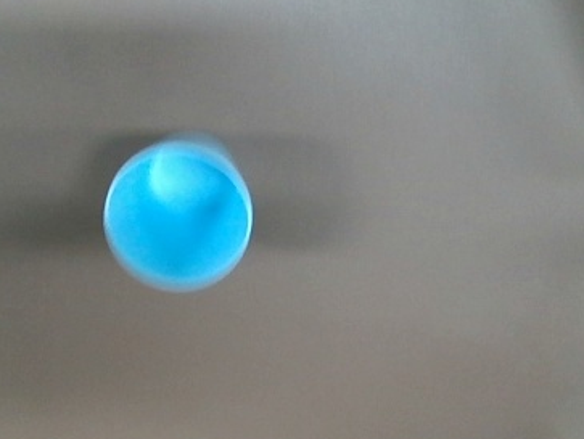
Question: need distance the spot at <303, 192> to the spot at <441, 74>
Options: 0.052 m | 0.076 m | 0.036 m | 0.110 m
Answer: 0.110 m

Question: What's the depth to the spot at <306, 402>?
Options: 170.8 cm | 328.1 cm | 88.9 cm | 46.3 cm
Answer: 46.3 cm

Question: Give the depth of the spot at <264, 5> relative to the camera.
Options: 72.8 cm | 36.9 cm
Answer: 36.9 cm

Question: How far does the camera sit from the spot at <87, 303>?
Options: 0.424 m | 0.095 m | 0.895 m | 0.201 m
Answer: 0.424 m

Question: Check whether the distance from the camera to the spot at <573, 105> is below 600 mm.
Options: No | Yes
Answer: Yes

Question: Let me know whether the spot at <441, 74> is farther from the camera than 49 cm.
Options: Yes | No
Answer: No

